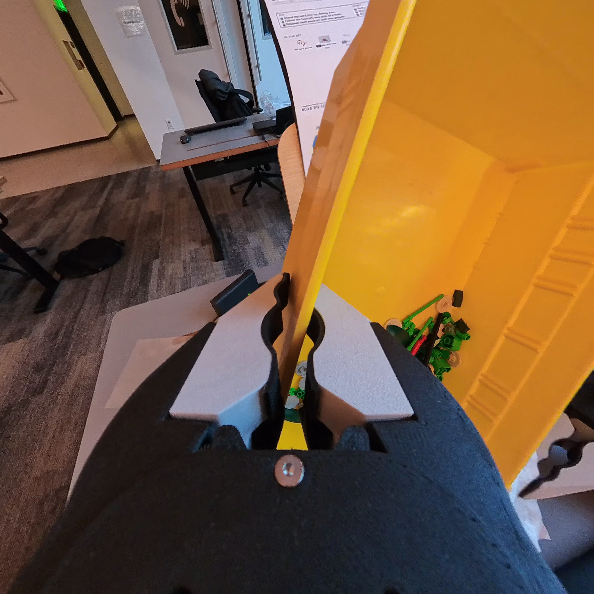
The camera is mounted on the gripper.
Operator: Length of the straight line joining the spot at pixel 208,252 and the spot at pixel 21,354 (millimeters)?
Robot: ~1308mm
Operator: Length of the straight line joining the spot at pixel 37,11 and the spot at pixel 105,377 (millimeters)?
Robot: ~7083mm
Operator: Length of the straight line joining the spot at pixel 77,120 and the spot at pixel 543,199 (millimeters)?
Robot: ~7455mm
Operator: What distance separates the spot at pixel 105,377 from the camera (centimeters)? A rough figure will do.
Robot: ~52cm
